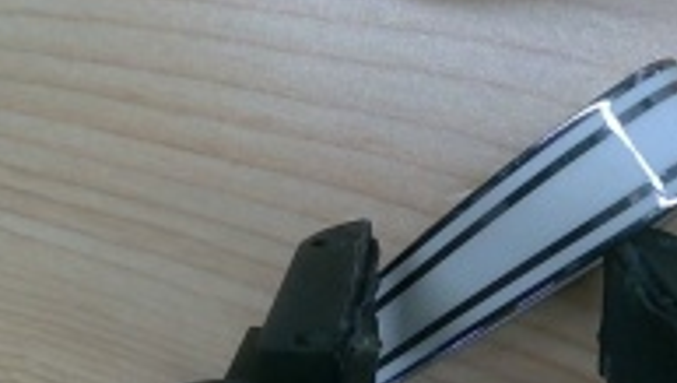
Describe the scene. Two black gripper jaws are at the bottom of the view, over a pale surface with wood grain. A glossy whitish object with dark lengthwise stripes slants up from between them to the right edge. A bright glint crosses it near its upper end.
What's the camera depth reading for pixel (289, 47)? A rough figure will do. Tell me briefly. Roughly 136 millimeters from the viewpoint.
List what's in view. Black gripper jaws, striped shiny object, wood-grain surface
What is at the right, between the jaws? A shiny pale strip with dark stripes
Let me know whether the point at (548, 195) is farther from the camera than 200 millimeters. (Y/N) N.
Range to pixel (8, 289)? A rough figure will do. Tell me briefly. 155 millimeters.
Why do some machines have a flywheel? A flywheel stores spinning energy and helps keep the machine's speed steady.
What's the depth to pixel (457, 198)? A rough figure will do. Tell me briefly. 122 millimeters or so.
